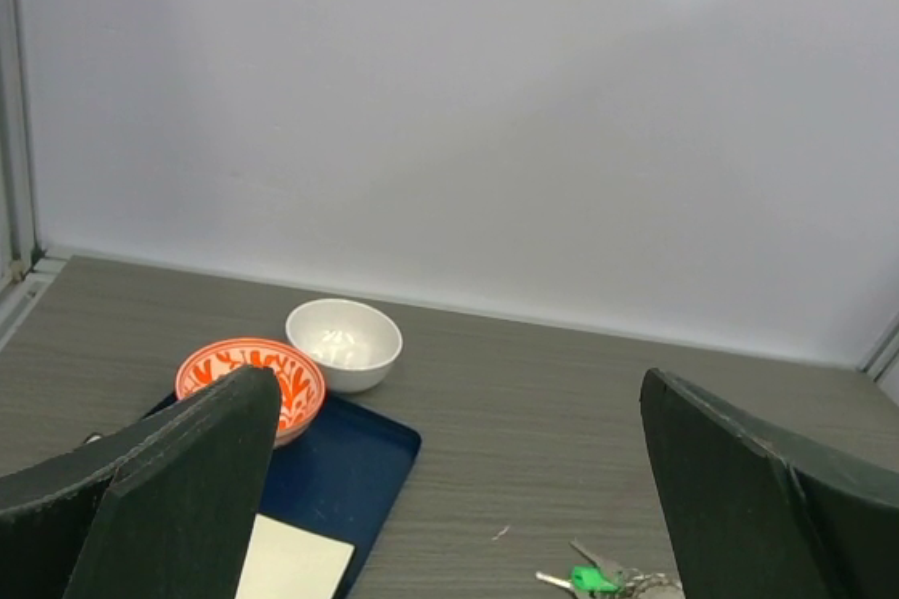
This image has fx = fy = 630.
With sorted(objs, key=lambda o: o.x), would the green-tagged key at (588, 577) appear before or after a detection at the image's centre column?
Options: after | before

after

If the green-tagged key at (588, 577) gets towed away from the middle of the image, which side goes last, right or left?
Options: right | left

left

